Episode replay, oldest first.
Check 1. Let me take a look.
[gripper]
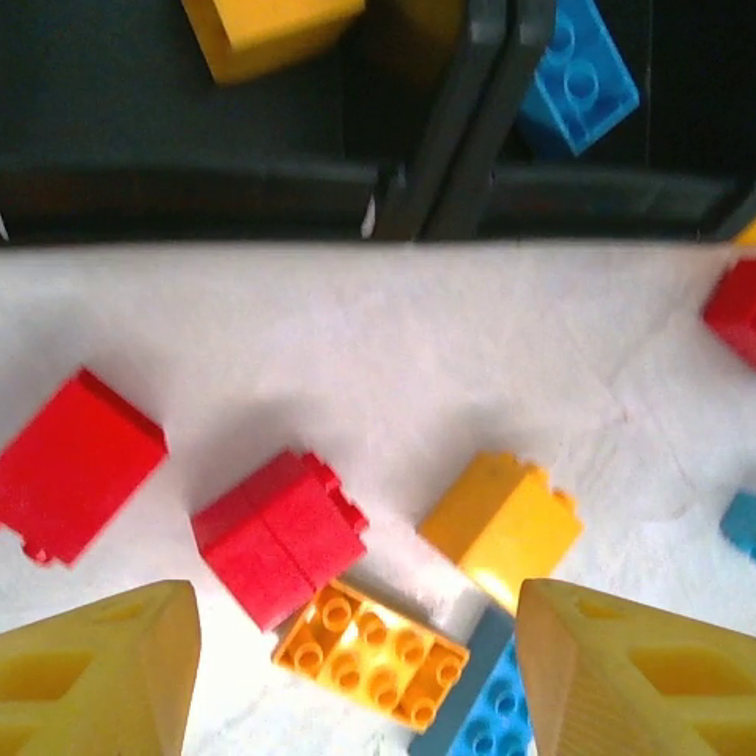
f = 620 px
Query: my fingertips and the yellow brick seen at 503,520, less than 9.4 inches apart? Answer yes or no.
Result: yes
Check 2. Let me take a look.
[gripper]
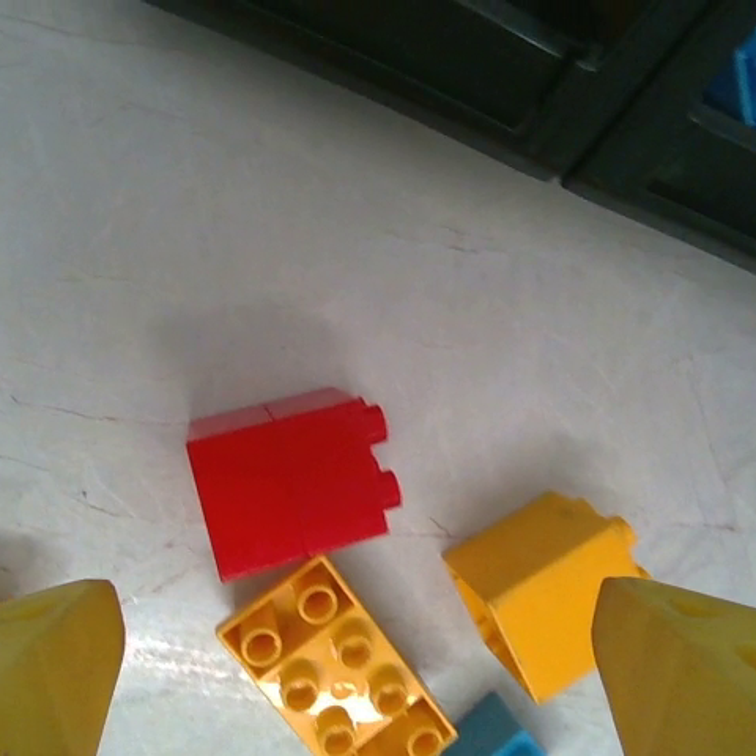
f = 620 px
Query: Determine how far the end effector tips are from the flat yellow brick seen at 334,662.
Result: about 2.6 inches
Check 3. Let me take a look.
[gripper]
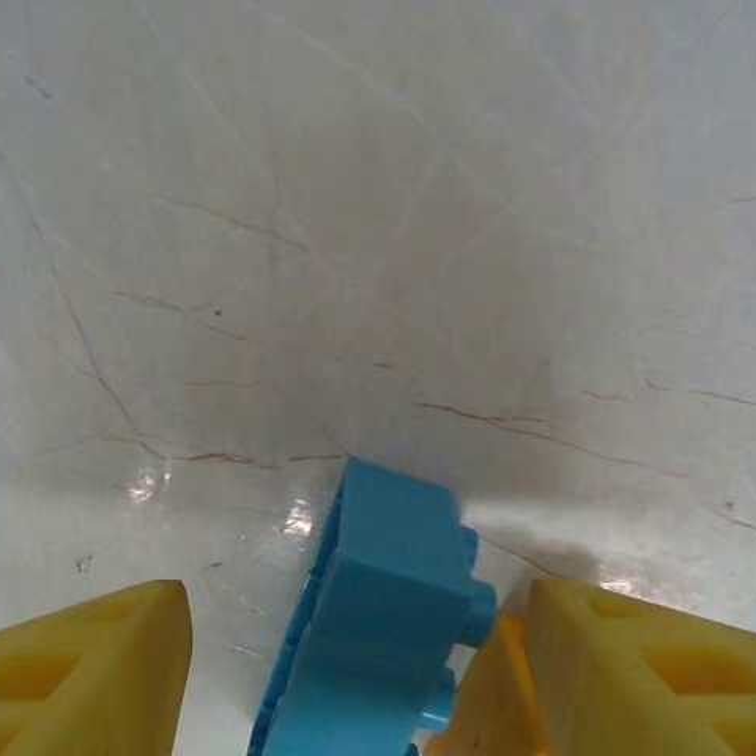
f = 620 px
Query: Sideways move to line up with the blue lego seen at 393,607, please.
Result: 0.2 inches to the right
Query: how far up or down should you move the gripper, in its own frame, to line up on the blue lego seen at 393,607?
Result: 0.3 inches up
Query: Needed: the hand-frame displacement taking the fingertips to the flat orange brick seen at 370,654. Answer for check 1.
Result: 0.2 inches to the right, then 3.8 inches down, then 2.9 inches forward
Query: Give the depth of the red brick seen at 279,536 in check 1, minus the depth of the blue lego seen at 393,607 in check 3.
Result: 3.5 inches
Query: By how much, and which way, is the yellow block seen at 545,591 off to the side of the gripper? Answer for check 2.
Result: 1.8 inches to the right
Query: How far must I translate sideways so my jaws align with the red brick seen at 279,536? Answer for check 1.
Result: 0.8 inches to the left
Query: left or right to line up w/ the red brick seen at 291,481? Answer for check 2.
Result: left
